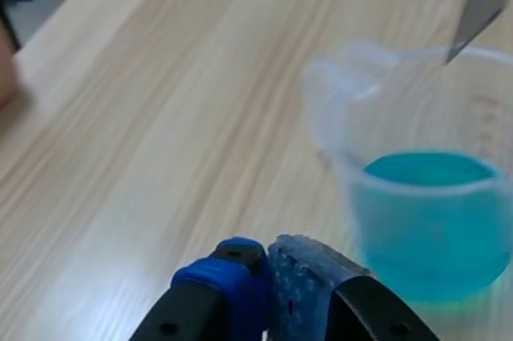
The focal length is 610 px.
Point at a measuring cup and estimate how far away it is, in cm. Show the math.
Location: (434, 148)
Endpoints: (422, 300), (436, 47)
Span in the image = sqrt((436 - 422)^2 + (300 - 47)^2) = 253 px
Real span: about 11.4 cm
Depth = focal length * real span / span in the image = 610 * 11.4 / 253 = 27.5 cm
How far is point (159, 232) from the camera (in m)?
0.348
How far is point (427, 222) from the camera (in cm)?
24.5
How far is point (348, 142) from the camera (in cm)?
28.8
